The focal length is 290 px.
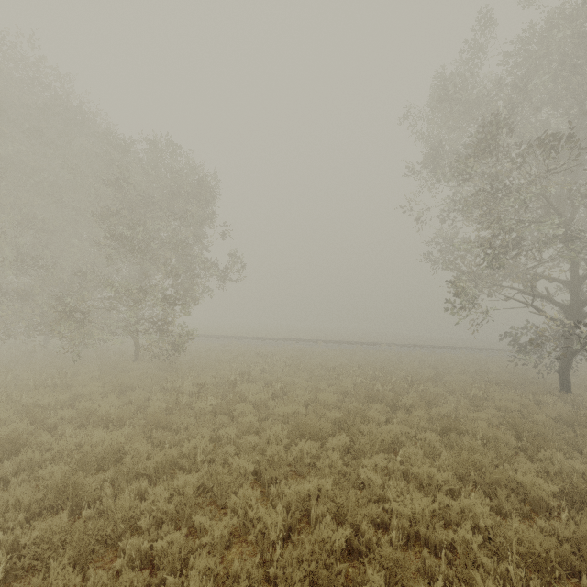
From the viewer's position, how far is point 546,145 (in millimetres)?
8914

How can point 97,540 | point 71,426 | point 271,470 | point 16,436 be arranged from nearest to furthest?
point 97,540
point 271,470
point 16,436
point 71,426

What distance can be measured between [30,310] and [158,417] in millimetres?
11456

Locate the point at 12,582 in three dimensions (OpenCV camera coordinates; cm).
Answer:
(-344, 354, 359)

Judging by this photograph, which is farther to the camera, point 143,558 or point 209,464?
point 209,464

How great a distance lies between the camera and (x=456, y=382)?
1512 cm

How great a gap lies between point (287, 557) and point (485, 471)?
5.05 m

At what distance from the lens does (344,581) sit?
366cm

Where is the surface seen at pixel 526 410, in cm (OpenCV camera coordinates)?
(863, 432, 1085)

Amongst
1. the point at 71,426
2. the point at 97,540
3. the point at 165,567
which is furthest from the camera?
the point at 71,426

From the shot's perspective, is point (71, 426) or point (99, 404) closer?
point (71, 426)

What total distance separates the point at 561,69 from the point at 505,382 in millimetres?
13273

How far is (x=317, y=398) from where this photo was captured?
10.5 m

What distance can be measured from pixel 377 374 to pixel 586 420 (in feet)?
26.2

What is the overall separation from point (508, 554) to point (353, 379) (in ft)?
33.6

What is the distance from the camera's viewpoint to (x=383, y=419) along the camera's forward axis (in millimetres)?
8672

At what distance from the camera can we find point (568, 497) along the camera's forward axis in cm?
537

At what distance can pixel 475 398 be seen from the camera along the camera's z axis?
11359 mm

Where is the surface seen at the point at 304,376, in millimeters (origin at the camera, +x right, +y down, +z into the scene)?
(580, 4196, 14836)

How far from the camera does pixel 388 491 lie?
540cm

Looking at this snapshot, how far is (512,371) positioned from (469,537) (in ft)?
63.9

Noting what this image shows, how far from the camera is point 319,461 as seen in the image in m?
6.55

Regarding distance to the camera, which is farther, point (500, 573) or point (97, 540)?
point (97, 540)
